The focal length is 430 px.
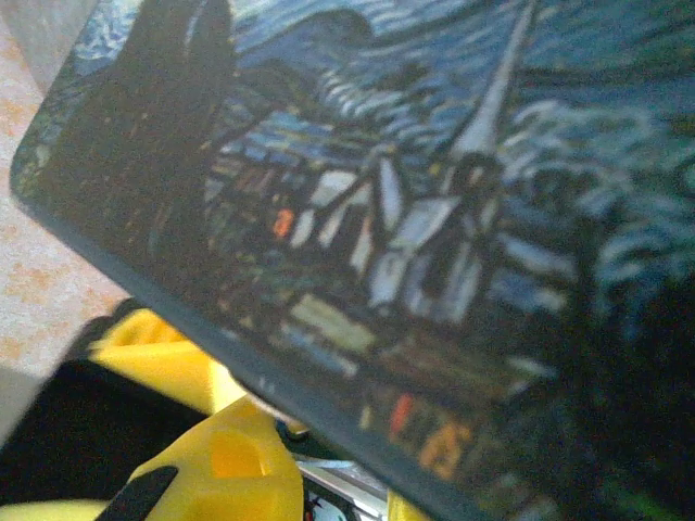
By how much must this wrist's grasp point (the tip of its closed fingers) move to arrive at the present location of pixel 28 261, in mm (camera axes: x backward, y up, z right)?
(-470, 30, -434)

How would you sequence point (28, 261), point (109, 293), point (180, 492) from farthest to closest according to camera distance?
point (109, 293), point (28, 261), point (180, 492)

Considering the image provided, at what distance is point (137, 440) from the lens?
163mm

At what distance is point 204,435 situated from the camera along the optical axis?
0.071 m

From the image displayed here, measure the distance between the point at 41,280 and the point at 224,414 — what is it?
0.634 meters

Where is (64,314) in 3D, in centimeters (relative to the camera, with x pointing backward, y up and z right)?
(-59.0, -8.0, -40.3)

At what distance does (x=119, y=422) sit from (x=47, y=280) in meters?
0.534

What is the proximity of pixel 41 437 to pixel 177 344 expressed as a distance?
6.0 cm

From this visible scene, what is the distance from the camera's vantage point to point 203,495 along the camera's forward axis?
5.7 centimetres

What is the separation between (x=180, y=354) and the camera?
126 mm

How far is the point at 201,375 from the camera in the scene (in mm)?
134

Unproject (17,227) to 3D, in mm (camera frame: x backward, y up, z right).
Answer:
(-556, 39, -442)

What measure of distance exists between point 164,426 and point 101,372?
38mm

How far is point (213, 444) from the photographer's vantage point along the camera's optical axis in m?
0.070

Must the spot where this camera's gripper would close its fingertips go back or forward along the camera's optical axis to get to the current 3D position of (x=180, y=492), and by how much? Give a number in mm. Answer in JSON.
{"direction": "back", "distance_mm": 36}

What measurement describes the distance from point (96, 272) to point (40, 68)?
280mm

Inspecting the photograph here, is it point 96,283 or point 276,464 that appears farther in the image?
point 96,283

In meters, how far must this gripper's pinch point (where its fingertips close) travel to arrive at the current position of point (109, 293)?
0.648

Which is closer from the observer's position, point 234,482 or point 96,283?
point 234,482

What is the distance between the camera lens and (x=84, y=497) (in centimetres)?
14.3

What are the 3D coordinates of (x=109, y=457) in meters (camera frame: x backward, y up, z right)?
(-0.153, -0.073, -0.088)

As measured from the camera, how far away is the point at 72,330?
596 millimetres

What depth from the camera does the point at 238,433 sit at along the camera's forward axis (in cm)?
7.2

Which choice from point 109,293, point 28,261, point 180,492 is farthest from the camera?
point 109,293

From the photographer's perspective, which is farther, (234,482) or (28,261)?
(28,261)

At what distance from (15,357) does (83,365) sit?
543 millimetres
